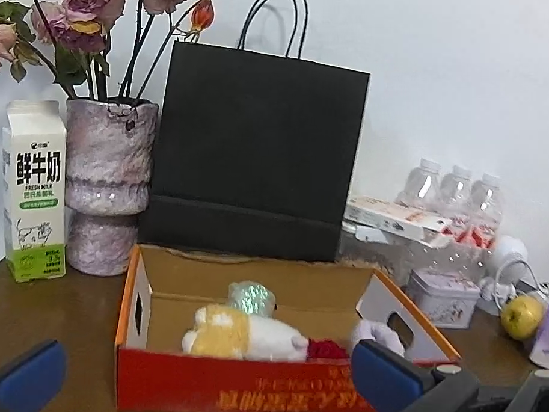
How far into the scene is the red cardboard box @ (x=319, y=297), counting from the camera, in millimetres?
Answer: approximately 607 millimetres
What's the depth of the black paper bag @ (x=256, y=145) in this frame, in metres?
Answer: approximately 0.564 metres
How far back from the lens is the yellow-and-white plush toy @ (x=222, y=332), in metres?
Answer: approximately 0.430 metres
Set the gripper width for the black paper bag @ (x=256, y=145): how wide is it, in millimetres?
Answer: approximately 254 millimetres
